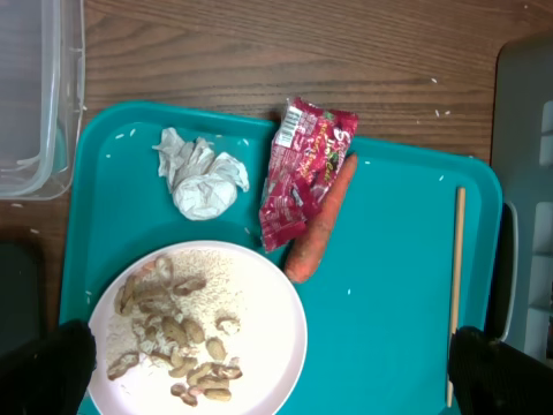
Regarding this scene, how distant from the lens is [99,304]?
293mm

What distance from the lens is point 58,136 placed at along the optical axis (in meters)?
0.207

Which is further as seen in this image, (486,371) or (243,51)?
(243,51)

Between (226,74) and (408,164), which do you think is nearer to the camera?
(226,74)

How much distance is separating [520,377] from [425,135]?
1.154 ft

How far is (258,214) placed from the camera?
33.9 centimetres

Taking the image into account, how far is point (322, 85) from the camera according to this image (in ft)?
1.158

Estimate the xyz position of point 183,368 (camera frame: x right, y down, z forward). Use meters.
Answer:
(-0.080, 0.139, 0.321)

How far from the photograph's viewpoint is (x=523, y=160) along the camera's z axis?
0.378 meters

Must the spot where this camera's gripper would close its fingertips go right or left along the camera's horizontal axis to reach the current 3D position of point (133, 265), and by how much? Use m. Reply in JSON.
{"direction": "left", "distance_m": 0.112}

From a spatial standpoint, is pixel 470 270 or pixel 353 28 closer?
pixel 353 28

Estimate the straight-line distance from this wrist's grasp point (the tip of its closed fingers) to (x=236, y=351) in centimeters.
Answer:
25.8

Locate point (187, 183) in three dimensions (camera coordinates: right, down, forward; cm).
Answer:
(-7.0, -1.9, 29.3)

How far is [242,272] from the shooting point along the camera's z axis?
12.87 inches

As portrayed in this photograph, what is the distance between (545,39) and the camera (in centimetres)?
35.7

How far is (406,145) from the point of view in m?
0.364

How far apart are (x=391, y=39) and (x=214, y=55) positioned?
17.6 cm

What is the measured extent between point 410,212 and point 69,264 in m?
0.317

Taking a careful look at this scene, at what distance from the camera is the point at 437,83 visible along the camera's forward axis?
38.7 centimetres

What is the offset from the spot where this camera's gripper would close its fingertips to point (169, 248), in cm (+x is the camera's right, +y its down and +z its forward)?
(-8.5, -0.1, 20.8)

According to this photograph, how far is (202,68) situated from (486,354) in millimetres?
306

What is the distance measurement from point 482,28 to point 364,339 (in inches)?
13.80

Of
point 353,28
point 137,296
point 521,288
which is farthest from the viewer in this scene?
point 521,288

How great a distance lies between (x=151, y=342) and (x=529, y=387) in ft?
0.976

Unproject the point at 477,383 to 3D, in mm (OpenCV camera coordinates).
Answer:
(45, 39, 84)

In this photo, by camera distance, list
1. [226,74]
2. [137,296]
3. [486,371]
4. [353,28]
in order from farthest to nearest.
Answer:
[353,28]
[226,74]
[137,296]
[486,371]

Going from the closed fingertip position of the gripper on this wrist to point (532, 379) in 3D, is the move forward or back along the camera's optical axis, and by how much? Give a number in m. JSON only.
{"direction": "back", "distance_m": 0.028}
